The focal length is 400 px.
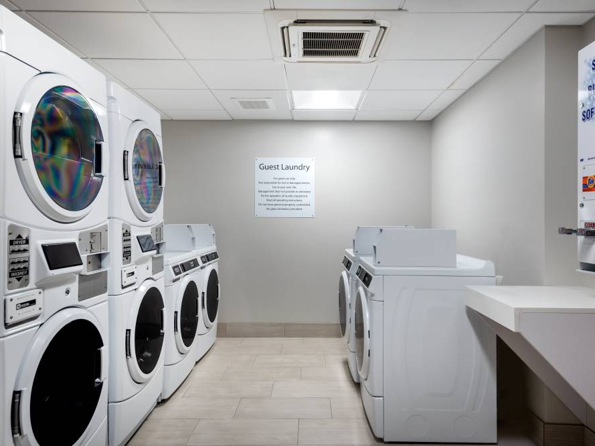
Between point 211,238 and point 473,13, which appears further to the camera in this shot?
point 211,238

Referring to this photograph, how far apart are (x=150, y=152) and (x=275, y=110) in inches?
68.8

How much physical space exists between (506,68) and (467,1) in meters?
0.86

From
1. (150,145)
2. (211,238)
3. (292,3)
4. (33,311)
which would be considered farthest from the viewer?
(211,238)

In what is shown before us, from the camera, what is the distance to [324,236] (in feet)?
14.0

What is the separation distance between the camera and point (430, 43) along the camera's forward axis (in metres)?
2.40

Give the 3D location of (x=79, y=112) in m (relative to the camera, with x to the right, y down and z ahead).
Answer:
(-0.91, -0.46, 1.69)

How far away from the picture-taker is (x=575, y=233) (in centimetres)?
165

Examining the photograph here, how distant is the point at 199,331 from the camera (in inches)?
134

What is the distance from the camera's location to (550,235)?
217cm

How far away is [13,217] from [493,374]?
2.30 meters

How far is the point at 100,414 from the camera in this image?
1855 millimetres

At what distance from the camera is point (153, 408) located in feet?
8.53

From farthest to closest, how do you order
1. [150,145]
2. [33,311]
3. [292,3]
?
[150,145] > [292,3] > [33,311]

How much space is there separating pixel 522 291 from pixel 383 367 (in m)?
0.82

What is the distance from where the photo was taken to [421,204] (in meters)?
4.26

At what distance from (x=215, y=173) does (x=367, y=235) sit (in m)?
2.02

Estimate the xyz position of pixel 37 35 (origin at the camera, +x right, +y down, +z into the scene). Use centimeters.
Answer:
(-93, -67, 146)

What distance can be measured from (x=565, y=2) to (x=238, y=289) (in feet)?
11.6

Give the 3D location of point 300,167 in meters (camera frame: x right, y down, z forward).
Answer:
(0.03, -0.59, 4.26)

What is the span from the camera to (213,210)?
14.2 ft

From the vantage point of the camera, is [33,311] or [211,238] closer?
[33,311]

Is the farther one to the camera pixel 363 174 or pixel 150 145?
pixel 363 174
